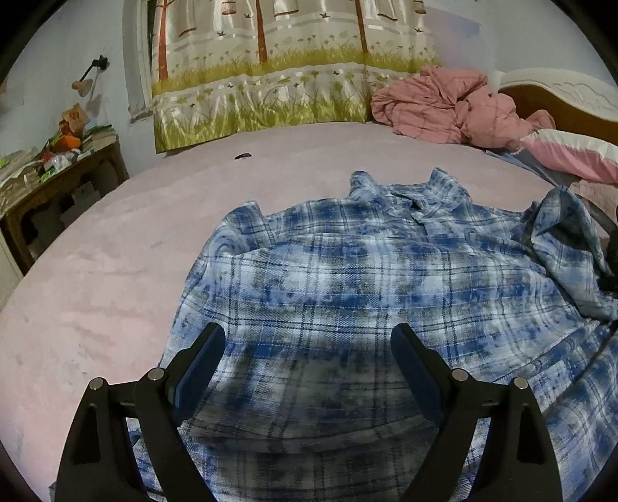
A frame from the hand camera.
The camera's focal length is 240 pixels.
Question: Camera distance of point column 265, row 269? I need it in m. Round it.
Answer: About 0.16 metres.

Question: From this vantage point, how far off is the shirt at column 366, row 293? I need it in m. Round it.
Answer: About 0.16 metres.

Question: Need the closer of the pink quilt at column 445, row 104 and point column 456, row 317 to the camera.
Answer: Point column 456, row 317.

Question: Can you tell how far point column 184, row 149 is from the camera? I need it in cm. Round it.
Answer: About 103 centimetres.

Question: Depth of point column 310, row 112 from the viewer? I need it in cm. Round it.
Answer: About 104 centimetres.

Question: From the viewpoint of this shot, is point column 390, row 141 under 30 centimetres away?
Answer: No.

